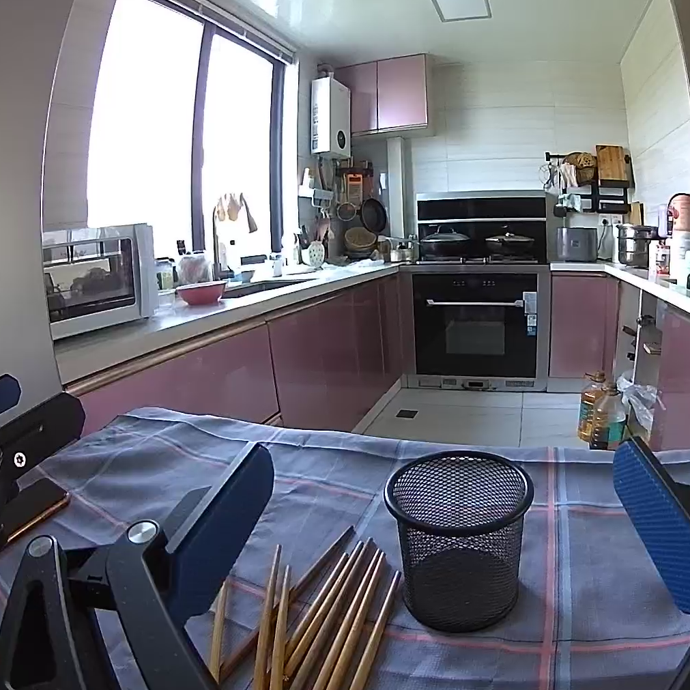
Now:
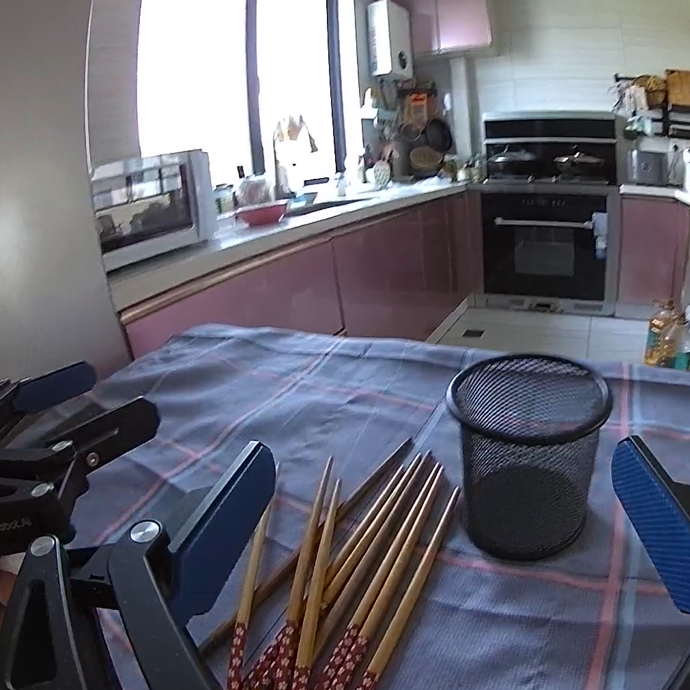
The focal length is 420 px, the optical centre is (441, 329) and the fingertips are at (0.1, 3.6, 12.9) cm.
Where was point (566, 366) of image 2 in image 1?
[493, 460]
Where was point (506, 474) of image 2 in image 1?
[443, 557]
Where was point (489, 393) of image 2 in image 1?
[422, 487]
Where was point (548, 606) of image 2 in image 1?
[489, 670]
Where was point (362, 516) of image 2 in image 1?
[312, 599]
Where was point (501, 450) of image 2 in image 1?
[436, 539]
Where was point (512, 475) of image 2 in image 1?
[448, 557]
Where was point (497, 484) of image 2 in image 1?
[435, 566]
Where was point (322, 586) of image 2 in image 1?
[282, 661]
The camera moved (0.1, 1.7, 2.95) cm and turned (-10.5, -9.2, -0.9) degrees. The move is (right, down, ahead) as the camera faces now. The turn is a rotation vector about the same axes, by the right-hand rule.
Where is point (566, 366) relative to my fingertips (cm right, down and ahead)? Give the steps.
Same point in image 1: (493, 460)
Lens distortion: too large to triangulate
Depth by eye: about 23.9 cm
Right of the camera: about 7.4 cm
Down from the camera: about 2.2 cm
Offset = (right, down, depth) - fingertips = (7.4, 2.2, 23.9) - (0.1, 3.6, 12.9) = (7.3, -1.4, 11.0) cm
Would the fingertips close on that exact spot? no
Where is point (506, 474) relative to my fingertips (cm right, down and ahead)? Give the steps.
Same point in image 1: (443, 557)
Lens distortion: too large to triangulate
Depth by eye: about 19.5 cm
Right of the camera: about 3.2 cm
Down from the camera: about 7.1 cm
Offset = (right, down, depth) - fingertips = (3.2, 7.1, 19.5) - (0.1, 3.6, 12.9) = (3.1, 3.5, 6.6) cm
Would the fingertips close on that exact spot? no
